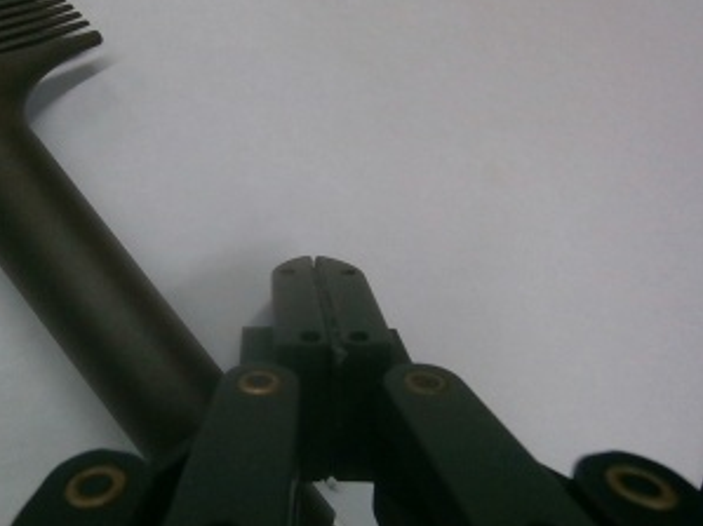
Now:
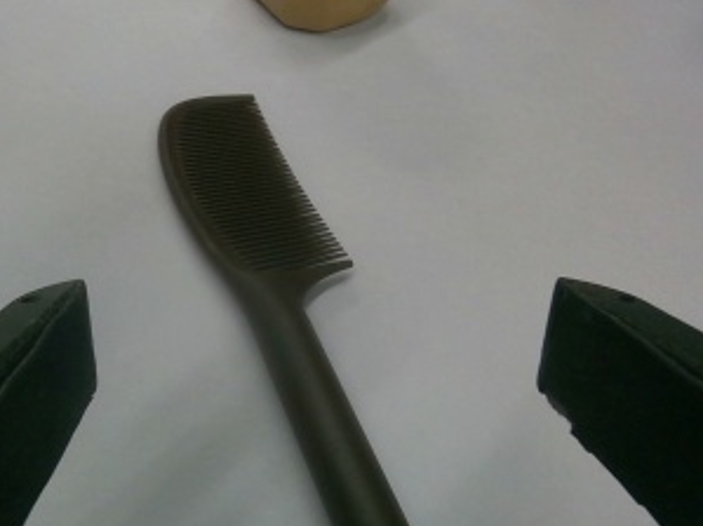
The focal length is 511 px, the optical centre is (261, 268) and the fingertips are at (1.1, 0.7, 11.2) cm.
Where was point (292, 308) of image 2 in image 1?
[5, 125]
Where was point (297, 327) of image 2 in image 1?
[18, 154]
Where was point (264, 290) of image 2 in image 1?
out of view
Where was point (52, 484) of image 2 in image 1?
out of view
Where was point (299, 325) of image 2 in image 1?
[22, 150]
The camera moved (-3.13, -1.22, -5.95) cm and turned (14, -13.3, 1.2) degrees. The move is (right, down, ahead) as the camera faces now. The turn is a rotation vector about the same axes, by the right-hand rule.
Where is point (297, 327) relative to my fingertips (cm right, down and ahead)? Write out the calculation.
Same point in image 1: (18, 154)
Lens distortion: small
Corrected for the turn = (18, 154) rotated by (-14, 13.3, -1.2) degrees = (154, 288)
Shift in x = 154 - 297 = -143 px
Pixels from centre = 154 - 261 = -107 px
Depth = (focal length · move right - pixels from centre · move ahead) / shift = (511 · (-3.13) - (-107) · (-5.95)) / (-143) = (-1599.43 - 636.65) / (-143) = -2236.08 / (-143) = 15.6 cm
Right of the camera = (x - centre x) · depth / focal length = (297 - 261) · 15.6 / 511 = 1.1 cm
Down from the camera = (y - centre y) · depth / focal length = (327 - 268) · 15.6 / 511 = 1.8 cm
From the fingertips = (right, down, depth) - fingertips = (1.1, 1.8, 15.6) - (1.1, 0.7, 11.2) = (0.0, 1.1, 4.4) cm
Would closing now pinch that exact spot? no
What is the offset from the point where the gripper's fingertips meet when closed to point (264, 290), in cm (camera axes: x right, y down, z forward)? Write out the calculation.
Same point in image 1: out of view, so can't triangulate
Depth by eye ≈ 17.2 cm
Right of the camera = (x - centre x) · depth / focal length = (264 - 261) · 17.2 / 511 = 0.1 cm
Down from the camera = (y - centre y) · depth / focal length = (290 - 268) · 17.2 / 511 = 0.7 cm
From the fingertips = (right, down, depth) - fingertips = (0.1, 0.7, 17.2) - (1.1, 0.7, 11.2) = (-1.0, 0.0, 6.0) cm
Would closing now pinch that exact spot? no
